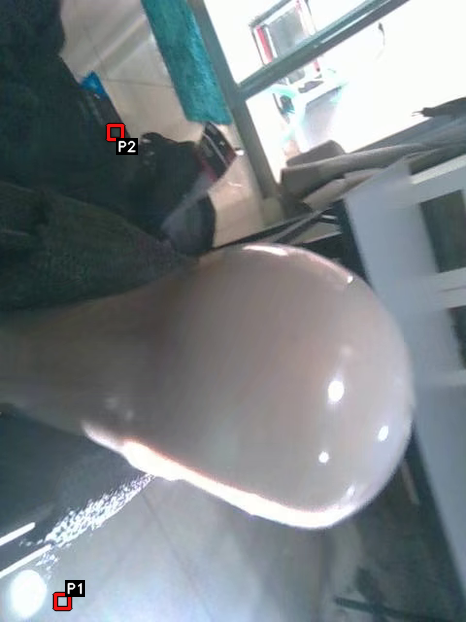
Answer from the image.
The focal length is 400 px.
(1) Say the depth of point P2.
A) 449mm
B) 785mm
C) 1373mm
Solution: B
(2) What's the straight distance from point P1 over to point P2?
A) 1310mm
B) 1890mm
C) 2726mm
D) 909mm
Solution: D
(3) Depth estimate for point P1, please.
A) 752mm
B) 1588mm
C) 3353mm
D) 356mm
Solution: A
